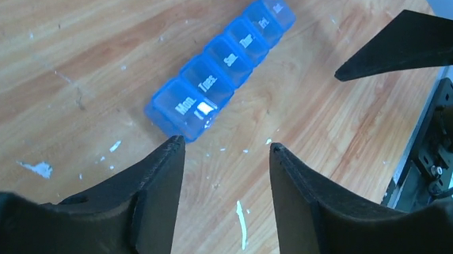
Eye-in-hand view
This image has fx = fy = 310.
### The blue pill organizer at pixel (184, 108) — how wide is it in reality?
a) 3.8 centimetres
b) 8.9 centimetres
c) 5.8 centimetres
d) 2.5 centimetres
a

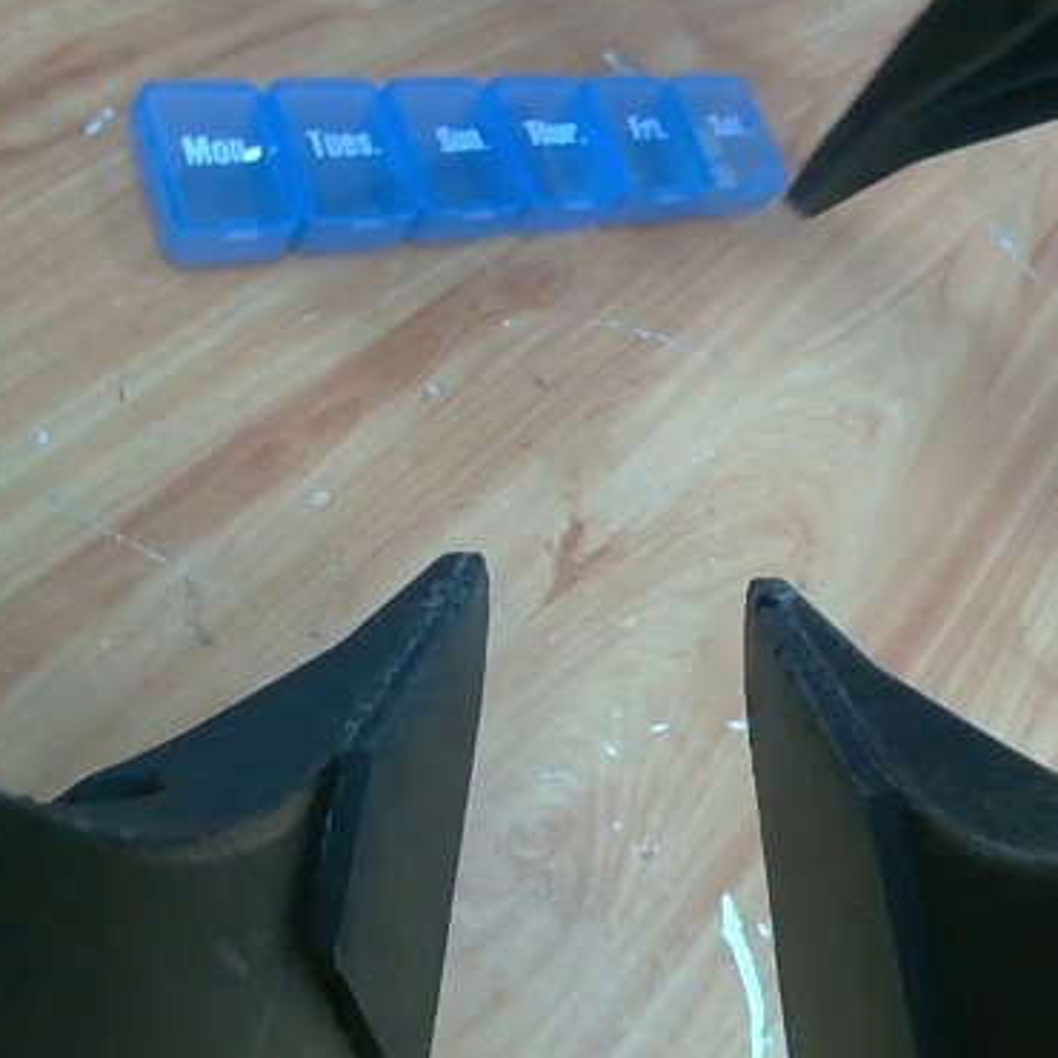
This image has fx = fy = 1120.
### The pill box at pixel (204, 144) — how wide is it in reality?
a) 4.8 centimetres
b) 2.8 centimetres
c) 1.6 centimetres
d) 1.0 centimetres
b

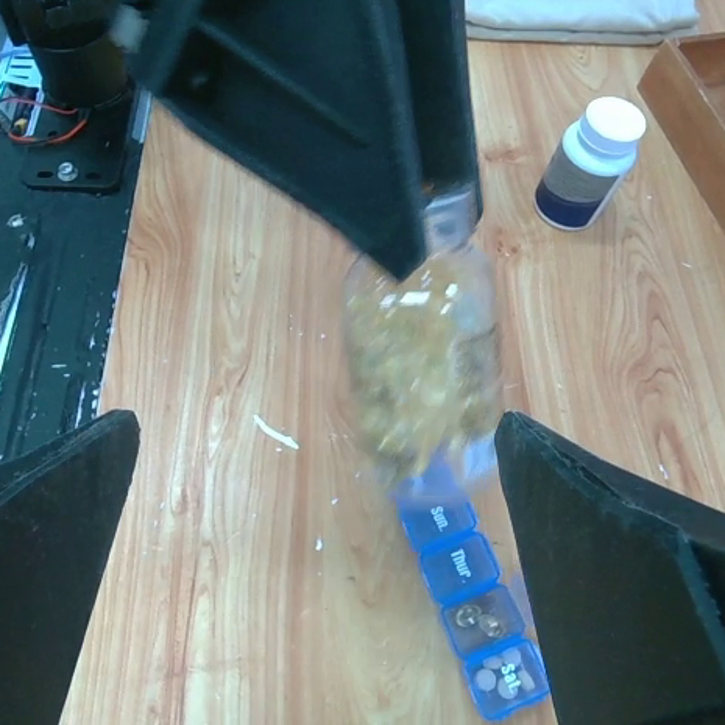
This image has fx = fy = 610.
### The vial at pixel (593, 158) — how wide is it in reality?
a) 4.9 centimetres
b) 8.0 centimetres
a

